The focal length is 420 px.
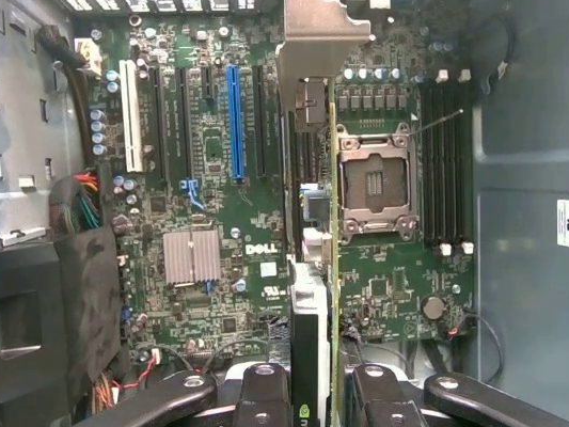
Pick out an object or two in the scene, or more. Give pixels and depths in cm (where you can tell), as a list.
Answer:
- gpu (312, 322): 12.2 cm
- motherboard (218, 301): 35.8 cm
- CPU socket (378, 184): 36.1 cm
- silver bracket (319, 24)

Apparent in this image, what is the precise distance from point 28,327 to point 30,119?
12.6 centimetres

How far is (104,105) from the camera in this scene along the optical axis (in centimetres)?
33.6

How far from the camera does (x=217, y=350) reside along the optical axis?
0.354 metres

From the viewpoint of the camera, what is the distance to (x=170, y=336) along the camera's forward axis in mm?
357

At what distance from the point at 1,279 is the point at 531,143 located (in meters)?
0.339

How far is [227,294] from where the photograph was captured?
359 millimetres

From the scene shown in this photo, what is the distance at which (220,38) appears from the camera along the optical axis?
1.121 feet

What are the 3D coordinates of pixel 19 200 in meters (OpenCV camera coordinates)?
(-0.152, -0.008, 0.242)

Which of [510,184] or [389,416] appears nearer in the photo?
[389,416]

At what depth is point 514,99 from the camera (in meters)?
0.313

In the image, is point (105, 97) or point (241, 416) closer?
point (241, 416)

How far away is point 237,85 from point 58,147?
0.463 feet

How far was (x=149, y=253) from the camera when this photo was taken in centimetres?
34.9

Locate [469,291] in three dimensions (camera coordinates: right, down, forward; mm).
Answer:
(169, 72, 381)

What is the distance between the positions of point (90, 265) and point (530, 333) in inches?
12.37

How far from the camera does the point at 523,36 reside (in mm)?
296

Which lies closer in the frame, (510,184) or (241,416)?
(241,416)
